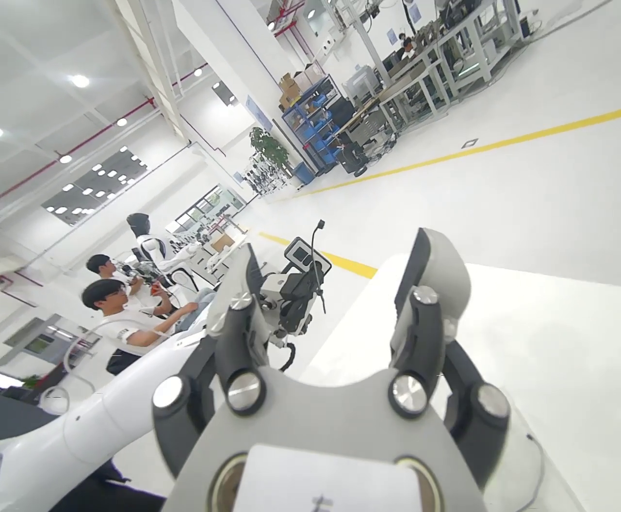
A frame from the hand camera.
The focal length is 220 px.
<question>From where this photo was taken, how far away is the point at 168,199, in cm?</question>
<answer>569.7 centimetres, roughly.</answer>
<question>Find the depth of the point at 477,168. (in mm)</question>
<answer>1777 millimetres, roughly.</answer>
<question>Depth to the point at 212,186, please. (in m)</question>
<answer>Close to 6.172 metres.</answer>
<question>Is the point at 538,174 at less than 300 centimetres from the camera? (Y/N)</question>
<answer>Y.</answer>
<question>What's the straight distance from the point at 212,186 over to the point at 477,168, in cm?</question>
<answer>640.6 centimetres</answer>
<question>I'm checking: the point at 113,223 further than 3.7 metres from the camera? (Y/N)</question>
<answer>Y.</answer>
